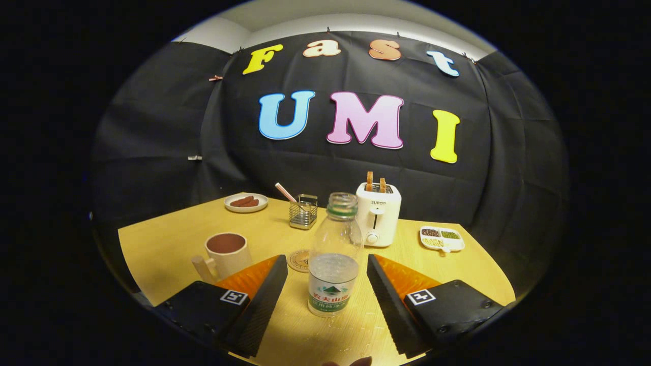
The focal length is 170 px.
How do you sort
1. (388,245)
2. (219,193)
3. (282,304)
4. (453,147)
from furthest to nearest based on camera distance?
(219,193) → (453,147) → (388,245) → (282,304)

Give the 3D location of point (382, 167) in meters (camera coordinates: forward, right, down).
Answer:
(0.704, 0.232, -0.112)

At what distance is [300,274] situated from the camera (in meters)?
0.300

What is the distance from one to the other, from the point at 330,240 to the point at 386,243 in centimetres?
31.7

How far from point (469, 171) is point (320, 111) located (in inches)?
31.50

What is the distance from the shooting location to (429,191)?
669mm

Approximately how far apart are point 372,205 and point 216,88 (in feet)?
4.706

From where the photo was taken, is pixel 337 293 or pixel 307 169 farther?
pixel 307 169

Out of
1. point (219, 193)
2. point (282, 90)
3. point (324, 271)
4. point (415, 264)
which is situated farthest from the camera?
point (219, 193)

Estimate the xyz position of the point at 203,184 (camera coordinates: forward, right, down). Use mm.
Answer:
(939, -900, -40)

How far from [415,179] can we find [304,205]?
0.501 metres

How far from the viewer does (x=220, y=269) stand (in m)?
0.210

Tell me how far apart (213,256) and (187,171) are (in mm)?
1044

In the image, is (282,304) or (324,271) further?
(282,304)

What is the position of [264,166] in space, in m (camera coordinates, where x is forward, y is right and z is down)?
(0.862, -0.363, -0.144)

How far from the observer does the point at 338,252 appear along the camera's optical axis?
0.159 meters

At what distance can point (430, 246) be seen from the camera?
0.379 metres

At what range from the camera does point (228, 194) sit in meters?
0.985

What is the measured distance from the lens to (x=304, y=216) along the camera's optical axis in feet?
1.698

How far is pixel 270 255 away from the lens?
1.137ft

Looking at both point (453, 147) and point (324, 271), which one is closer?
point (324, 271)

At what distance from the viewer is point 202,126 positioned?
2.776 ft

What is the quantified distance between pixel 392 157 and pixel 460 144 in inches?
14.33
